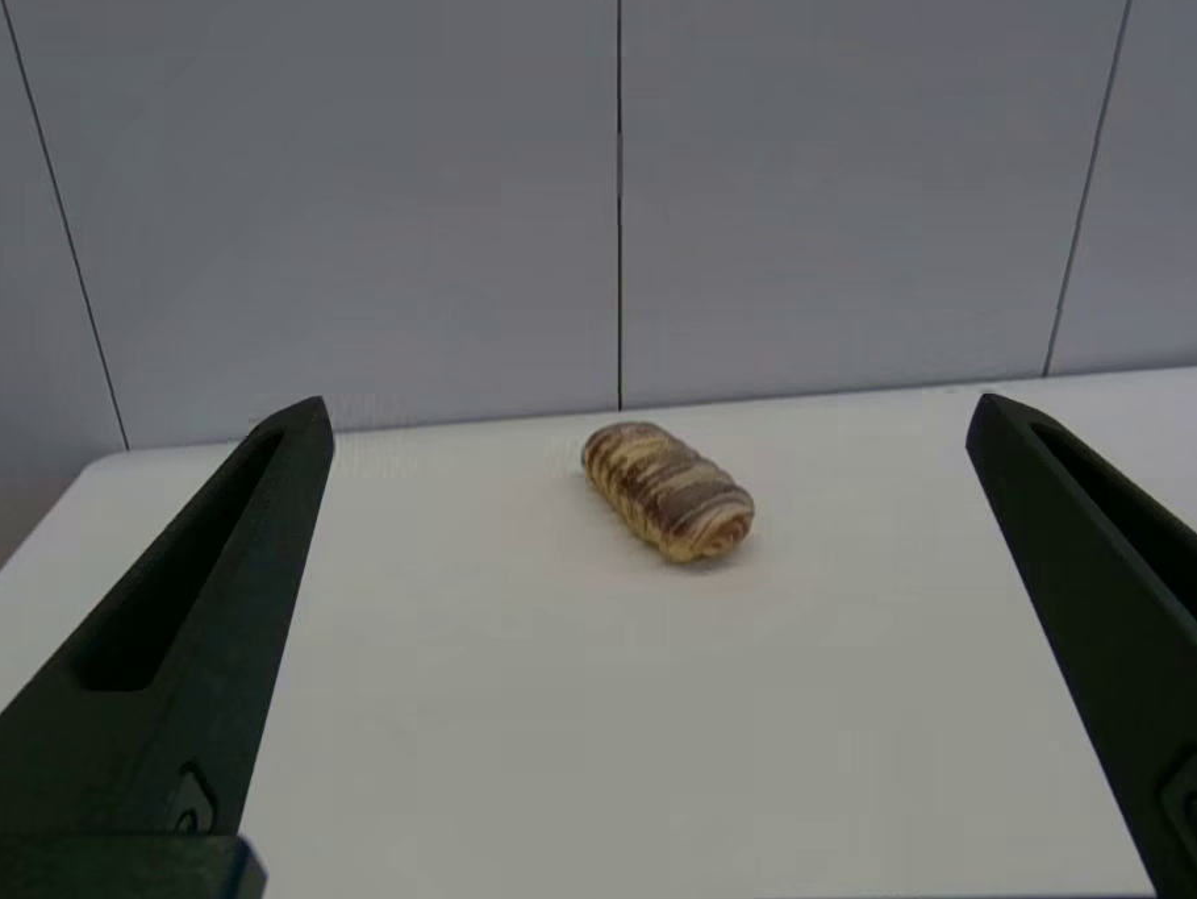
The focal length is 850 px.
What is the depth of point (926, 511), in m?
0.572
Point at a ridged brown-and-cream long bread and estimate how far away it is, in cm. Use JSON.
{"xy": [675, 496], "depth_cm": 51.9}
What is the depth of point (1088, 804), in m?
0.351
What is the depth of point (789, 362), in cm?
74.4
